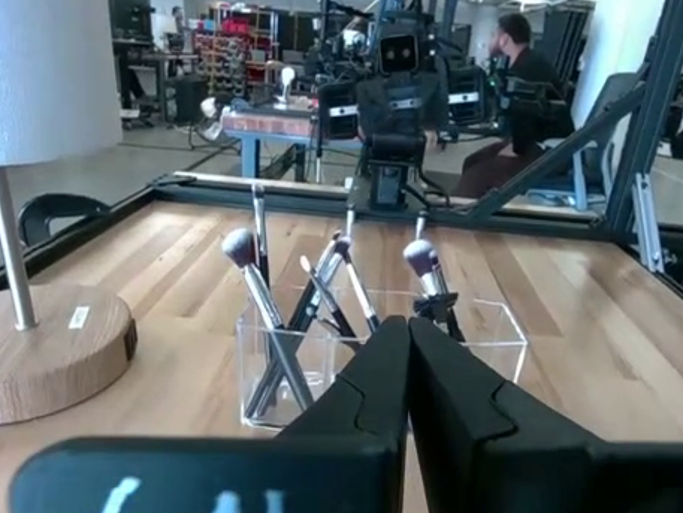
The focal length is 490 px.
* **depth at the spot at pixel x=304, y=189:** 81.3 centimeters
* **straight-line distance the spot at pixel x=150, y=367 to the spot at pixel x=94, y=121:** 18.8 centimeters
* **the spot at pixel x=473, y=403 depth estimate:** 6.6 centimeters
